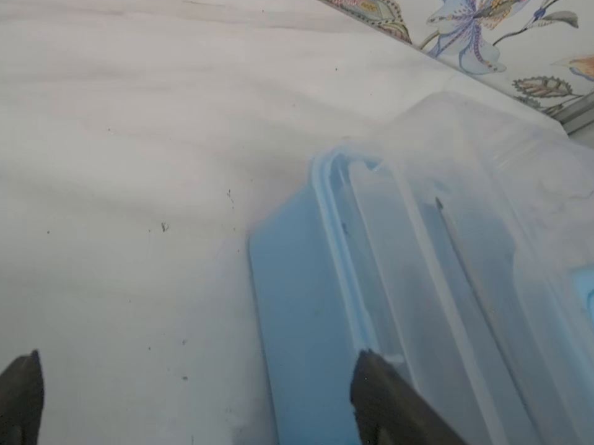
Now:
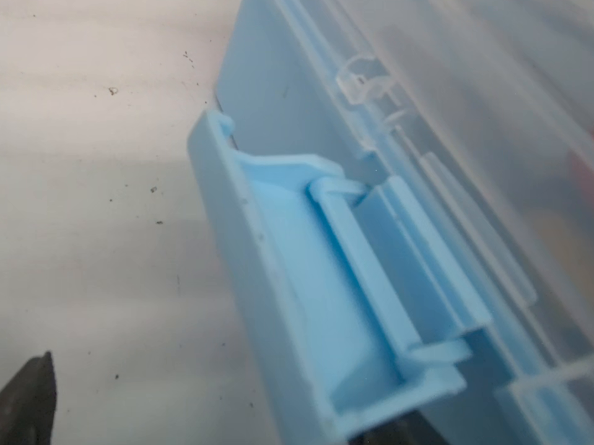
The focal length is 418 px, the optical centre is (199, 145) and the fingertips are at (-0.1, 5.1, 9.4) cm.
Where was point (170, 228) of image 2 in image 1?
[192, 385]
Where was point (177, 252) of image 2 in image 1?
[195, 410]
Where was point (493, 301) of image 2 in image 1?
out of view
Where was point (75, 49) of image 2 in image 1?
[139, 174]
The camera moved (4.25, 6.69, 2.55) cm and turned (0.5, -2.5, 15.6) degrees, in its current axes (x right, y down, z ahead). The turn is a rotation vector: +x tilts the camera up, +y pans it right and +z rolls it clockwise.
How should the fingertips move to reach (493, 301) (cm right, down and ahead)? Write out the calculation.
In image 1: out of view, so can't triangulate
Depth by eye ≈ 7.8 cm
Right of the camera ≈ 5.5 cm
Down from the camera ≈ 2.7 cm
From the fingertips = (right, down, depth) − fingertips = (5.5, 2.7, 7.8) − (-0.1, 5.1, 9.4) = (5.6, -2.4, -1.6) cm
Is that point where the fingertips would close? no
